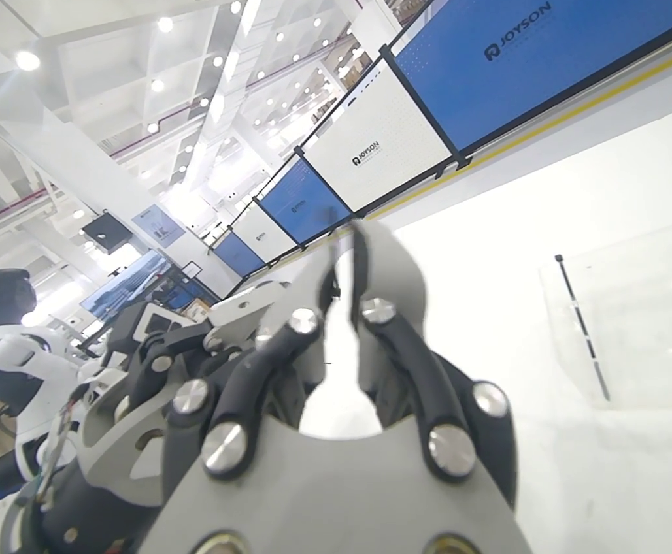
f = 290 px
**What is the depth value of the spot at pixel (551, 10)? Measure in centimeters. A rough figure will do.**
135 cm

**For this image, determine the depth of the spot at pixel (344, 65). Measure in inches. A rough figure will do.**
221 in

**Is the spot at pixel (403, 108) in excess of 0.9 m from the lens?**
yes

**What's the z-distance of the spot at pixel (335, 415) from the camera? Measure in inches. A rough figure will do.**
15 in

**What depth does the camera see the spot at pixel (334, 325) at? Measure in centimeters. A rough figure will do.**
53 cm

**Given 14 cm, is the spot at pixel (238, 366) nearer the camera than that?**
yes

